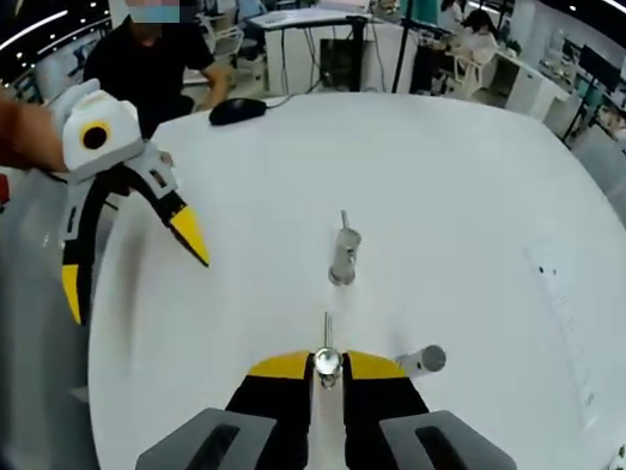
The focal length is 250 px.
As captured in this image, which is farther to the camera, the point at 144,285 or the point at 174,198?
the point at 144,285

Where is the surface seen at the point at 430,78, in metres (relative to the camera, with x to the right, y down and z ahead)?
(0.967, -1.321, 1.673)

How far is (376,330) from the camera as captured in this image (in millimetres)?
213

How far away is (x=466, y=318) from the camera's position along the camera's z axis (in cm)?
21.3

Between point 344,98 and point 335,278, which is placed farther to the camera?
point 344,98

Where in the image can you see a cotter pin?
[326, 335]

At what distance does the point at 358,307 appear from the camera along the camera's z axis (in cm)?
22.6

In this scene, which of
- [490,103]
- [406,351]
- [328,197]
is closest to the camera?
[406,351]

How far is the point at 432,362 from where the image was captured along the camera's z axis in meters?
0.14

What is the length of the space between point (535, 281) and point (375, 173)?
26.9 centimetres

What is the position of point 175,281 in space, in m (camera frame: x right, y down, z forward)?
(-0.147, 0.048, 0.240)

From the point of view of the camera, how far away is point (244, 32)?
1920mm

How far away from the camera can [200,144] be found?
1.268ft

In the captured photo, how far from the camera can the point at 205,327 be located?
21.2cm

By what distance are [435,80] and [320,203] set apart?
2180 mm

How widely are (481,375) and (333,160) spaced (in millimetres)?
325

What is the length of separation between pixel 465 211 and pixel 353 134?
0.698 feet

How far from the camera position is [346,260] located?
20.5 centimetres
